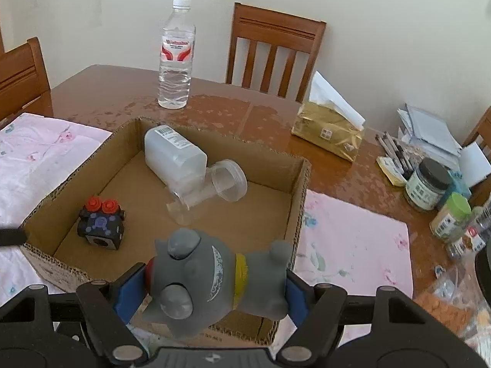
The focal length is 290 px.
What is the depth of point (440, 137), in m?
0.88
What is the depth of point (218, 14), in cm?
105.4
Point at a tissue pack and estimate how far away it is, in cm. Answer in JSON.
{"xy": [328, 128], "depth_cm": 47.3}
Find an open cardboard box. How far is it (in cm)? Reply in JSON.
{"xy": [299, 209], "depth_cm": 29.4}
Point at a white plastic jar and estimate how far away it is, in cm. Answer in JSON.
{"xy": [175, 155], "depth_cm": 33.5}
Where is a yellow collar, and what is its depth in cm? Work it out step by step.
Location: (241, 278)
Edges: (239, 300), (242, 254)
Span in the image = √((242 - 239)² + (300 - 254)²) = 46 px
Actual span ≈ 2.0 cm
Distance = focal length × actual span / span in the image = 290 × 2.0 / 46 = 12.6 cm
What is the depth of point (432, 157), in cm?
82.1
